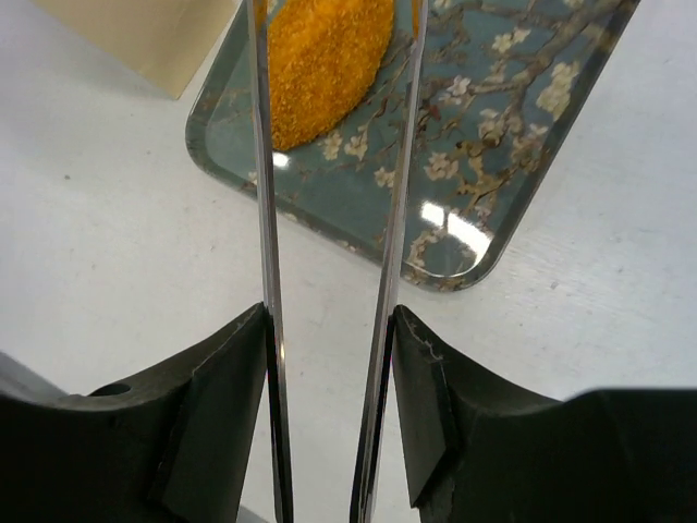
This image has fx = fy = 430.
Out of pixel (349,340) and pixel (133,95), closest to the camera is pixel (349,340).
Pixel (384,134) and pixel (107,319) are 333 mm apart.
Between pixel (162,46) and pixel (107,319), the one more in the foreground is pixel (162,46).
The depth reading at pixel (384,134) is 361 mm.
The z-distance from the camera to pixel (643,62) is 317 mm.
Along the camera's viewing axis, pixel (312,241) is 380 mm out.
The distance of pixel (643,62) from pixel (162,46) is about 391 mm.
